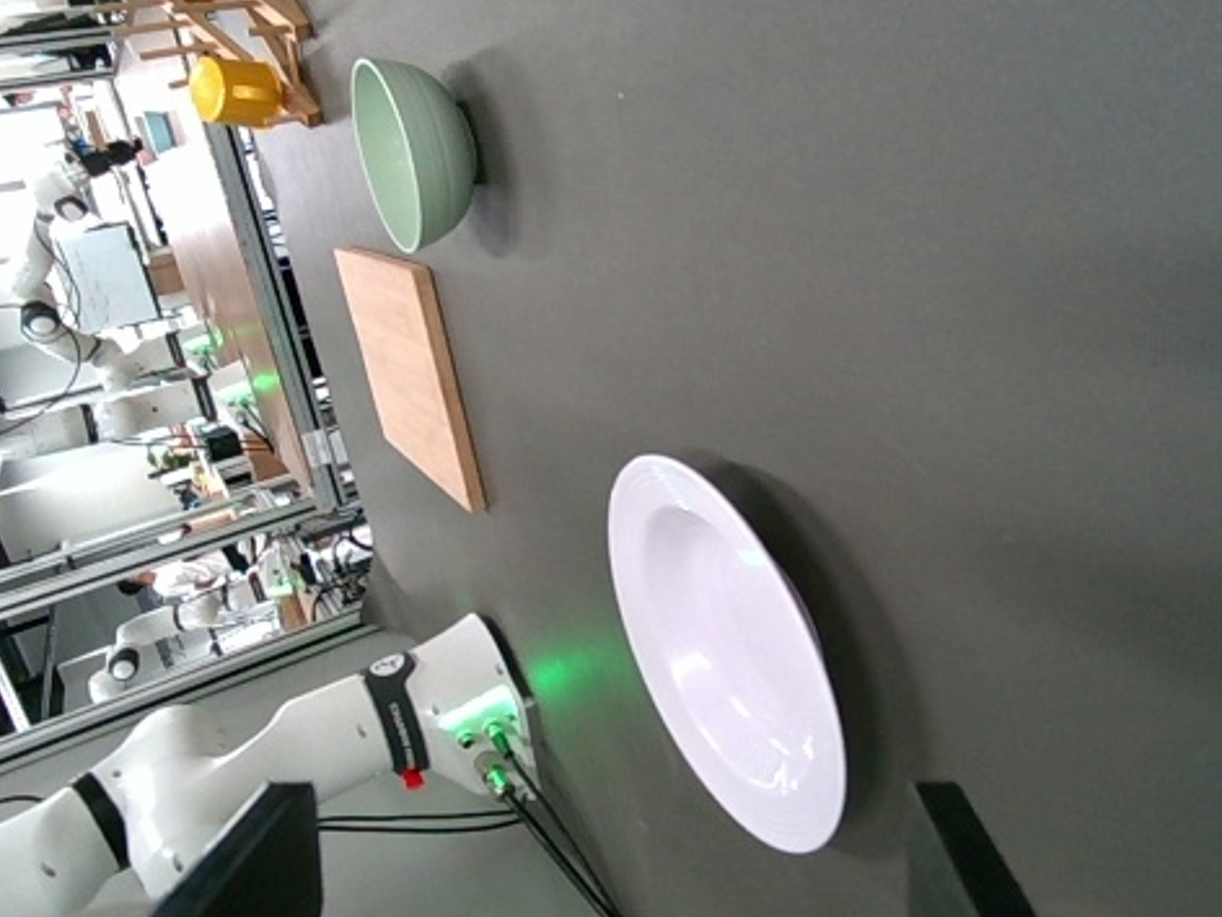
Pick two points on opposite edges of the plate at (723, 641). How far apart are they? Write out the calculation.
Actual size ≈ 21.4 cm
Edge pixels: (641, 457), (814, 847)
Size in the image = √((814 - 641)² + (847 - 457)²) = 427 px
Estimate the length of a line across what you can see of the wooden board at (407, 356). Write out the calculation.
Actual size ≈ 24.1 cm
Edge pixels: (380, 254), (441, 484)
Size in the image = √((441 - 380)² + (484 - 254)²) = 238 px
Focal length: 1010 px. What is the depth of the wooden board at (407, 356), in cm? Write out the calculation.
Depth = focal length × actual size / size in the image = 1010 × 24.1 / 238 = 102.3 cm
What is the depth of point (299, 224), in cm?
140.7
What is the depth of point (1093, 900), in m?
0.376
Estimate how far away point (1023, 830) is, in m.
0.399
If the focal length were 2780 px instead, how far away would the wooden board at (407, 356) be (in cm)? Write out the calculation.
Depth = focal length × actual size / size in the image = 2780 × 24.1 / 238 = 281.5 cm
